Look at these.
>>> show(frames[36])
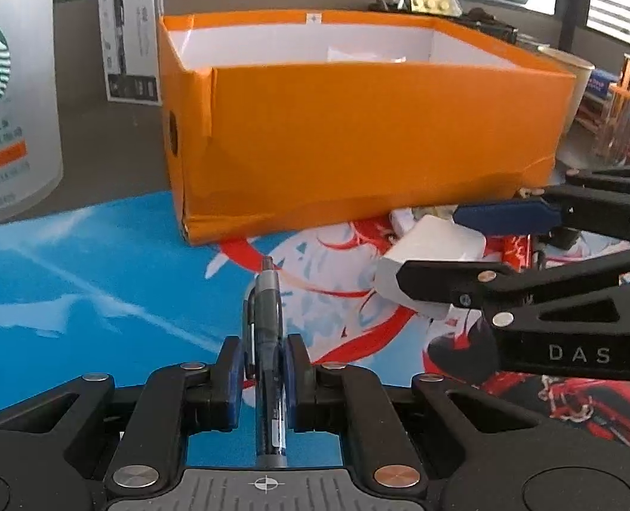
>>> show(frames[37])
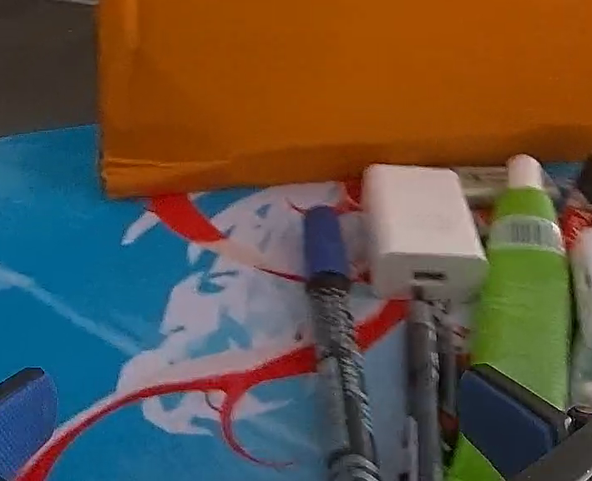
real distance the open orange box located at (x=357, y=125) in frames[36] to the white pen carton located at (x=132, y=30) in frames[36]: 29.2 centimeters
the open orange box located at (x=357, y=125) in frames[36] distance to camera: 23.4 centimeters
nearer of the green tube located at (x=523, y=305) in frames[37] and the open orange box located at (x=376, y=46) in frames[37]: the green tube
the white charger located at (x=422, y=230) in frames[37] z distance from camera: 22.0 centimeters
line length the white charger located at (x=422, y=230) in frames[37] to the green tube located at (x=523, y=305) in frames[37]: 4.5 centimeters
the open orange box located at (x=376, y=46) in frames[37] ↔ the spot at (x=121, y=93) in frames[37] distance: 9.9 centimeters
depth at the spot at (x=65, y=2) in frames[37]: 44.1 centimeters
